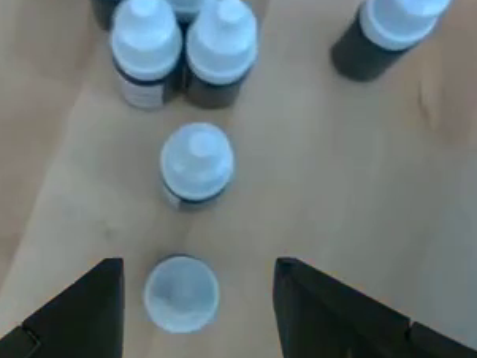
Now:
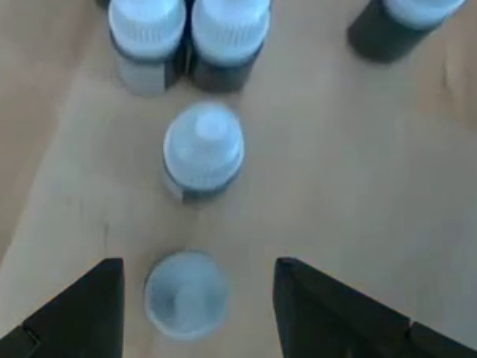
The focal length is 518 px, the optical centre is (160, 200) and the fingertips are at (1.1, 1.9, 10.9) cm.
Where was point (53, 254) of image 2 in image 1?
[58, 256]
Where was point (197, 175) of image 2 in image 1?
[191, 185]
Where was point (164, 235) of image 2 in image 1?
[161, 239]
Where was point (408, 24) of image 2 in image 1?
[384, 46]
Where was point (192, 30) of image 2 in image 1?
[187, 54]
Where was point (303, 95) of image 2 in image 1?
[290, 111]
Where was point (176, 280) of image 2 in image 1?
[173, 280]
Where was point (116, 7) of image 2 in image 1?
[118, 35]
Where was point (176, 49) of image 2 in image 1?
[173, 70]
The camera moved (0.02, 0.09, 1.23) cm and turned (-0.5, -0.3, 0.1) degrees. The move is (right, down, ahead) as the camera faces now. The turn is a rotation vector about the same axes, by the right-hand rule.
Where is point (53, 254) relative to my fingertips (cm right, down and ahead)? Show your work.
Same point in image 1: (58, 256)
Lens distortion: small
With the camera's turn undone = (58, 256) rotated by (0.5, 0.3, -0.1) degrees = (61, 252)
Shift in x = 61 - 53 = 8 px, too small to triangulate
Depth ≈ 14.1 cm
Right of the camera = (x - centre x) · depth / focal length = (53 - 160) · 14.1 / 518 = -2.9 cm
Down from the camera = (y - centre y) · depth / focal length = (254 - 200) · 14.1 / 518 = 1.5 cm
From the fingertips = (right, down, depth) - fingertips = (-2.9, 1.5, 14.1) - (1.1, 1.9, 10.9) = (-4.0, -0.4, 3.2) cm
Is that point where the fingertips would close? no
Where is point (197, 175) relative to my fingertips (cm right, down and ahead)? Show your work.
Same point in image 1: (191, 185)
Lens distortion: small
With the camera's turn undone = (191, 185) rotated by (0.5, 0.3, -0.1) degrees = (194, 180)
Shift in y = 180 - 175 = 5 px, too small to triangulate
Depth ≈ 11.0 cm
Right of the camera = (x - centre x) · depth / focal length = (197 - 160) · 11.0 / 518 = 0.8 cm
Down from the camera = (y - centre y) · depth / focal length = (175 - 200) · 11.0 / 518 = -0.5 cm
From the fingertips = (right, down, depth) - fingertips = (0.8, -0.5, 11.0) - (1.1, 1.9, 10.9) = (-0.3, -2.4, 0.1) cm
Is that point where the fingertips would close? no
